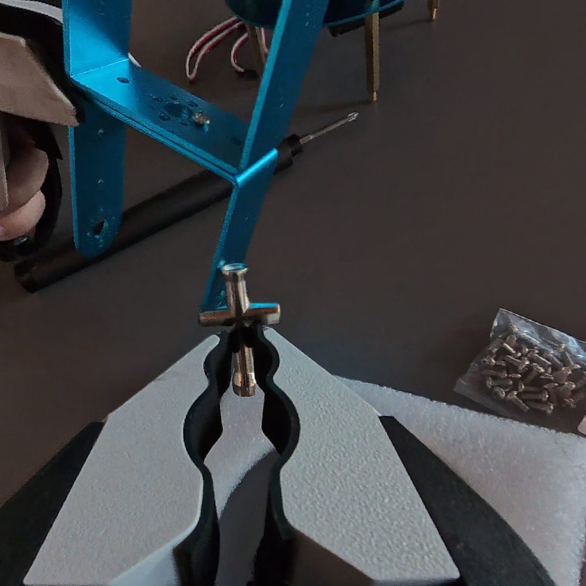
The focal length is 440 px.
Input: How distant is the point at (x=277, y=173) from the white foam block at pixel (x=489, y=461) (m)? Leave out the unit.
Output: 0.171
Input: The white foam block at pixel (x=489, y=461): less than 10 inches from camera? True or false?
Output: True
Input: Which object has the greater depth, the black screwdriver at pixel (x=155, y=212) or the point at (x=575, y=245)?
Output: black screwdriver at pixel (x=155, y=212)
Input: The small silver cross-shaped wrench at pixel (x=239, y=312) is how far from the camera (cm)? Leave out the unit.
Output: 13.4
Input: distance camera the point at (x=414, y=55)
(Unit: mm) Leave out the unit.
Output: 279
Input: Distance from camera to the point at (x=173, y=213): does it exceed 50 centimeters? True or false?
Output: False
